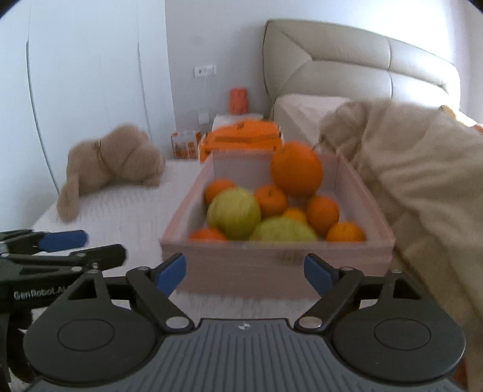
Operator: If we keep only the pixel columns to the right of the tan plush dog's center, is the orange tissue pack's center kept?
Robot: Yes
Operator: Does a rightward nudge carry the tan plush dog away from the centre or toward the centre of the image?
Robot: Toward the centre
